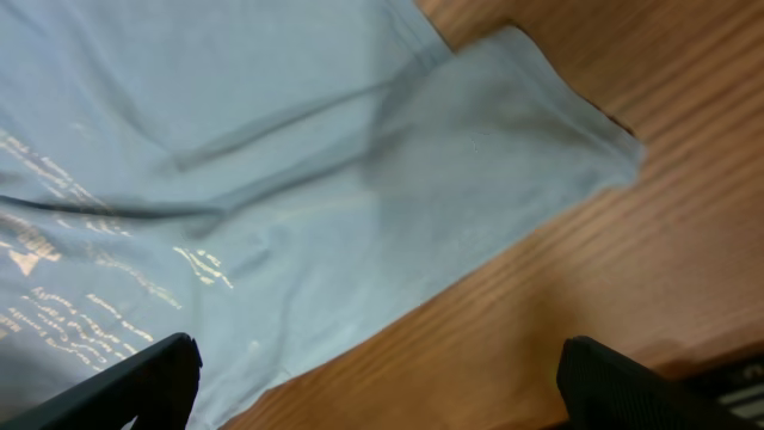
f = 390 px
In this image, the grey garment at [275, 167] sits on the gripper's left.
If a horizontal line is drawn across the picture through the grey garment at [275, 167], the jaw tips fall below it.
